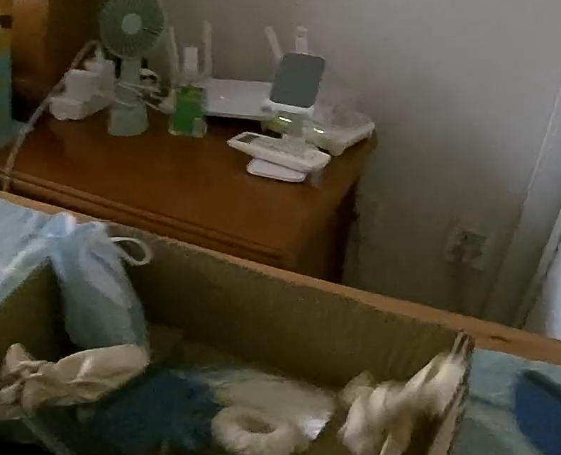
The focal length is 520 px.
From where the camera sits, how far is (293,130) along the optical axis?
716mm

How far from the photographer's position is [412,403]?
23.3 cm

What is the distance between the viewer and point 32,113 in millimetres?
814

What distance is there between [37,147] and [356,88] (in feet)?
1.641

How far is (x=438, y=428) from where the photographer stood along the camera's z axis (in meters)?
0.230

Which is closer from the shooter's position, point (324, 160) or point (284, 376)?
point (284, 376)

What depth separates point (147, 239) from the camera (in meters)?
0.294

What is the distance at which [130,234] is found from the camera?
11.65 inches

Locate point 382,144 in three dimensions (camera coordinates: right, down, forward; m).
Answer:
(0.168, -0.138, 0.864)

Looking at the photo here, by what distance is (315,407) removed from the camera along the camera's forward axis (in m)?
0.270

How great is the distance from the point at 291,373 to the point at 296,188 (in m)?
0.370

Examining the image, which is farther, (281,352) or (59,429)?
(281,352)

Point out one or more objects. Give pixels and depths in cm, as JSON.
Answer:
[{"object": "cream scrap", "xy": [401, 409], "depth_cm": 23.6}]

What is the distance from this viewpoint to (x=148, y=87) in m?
0.744

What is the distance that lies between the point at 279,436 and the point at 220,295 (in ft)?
0.285

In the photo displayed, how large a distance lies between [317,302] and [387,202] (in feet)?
2.184

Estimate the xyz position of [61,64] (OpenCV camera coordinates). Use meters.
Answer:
(-0.376, -0.275, 0.814)

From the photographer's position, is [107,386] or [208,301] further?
[208,301]
